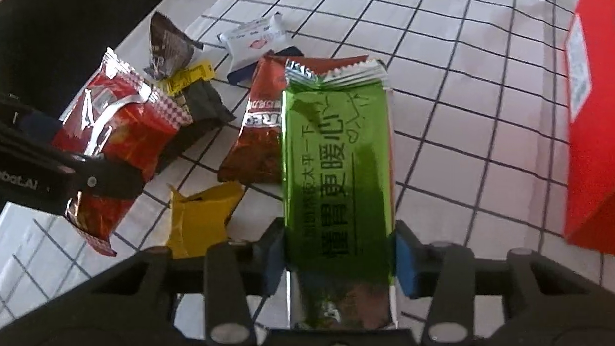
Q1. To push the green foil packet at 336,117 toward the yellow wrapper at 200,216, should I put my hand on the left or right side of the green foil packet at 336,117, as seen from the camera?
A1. Right

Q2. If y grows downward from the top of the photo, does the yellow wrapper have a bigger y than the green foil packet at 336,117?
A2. Yes

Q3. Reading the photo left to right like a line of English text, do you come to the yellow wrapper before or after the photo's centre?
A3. Before

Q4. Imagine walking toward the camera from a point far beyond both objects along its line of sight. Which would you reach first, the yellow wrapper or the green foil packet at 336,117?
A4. The yellow wrapper

